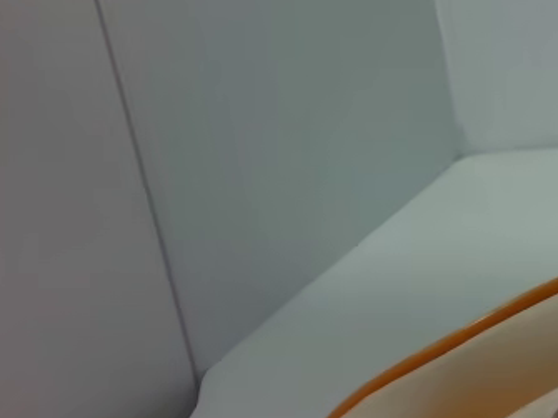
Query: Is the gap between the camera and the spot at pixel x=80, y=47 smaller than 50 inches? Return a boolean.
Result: True
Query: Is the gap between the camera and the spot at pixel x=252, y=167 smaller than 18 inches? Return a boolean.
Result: False
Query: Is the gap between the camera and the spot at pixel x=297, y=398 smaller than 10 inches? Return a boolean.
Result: False
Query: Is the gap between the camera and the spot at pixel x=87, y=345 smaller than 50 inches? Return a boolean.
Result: True
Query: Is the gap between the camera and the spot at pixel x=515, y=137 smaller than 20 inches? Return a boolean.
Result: False
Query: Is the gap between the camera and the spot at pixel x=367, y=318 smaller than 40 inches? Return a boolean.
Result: True
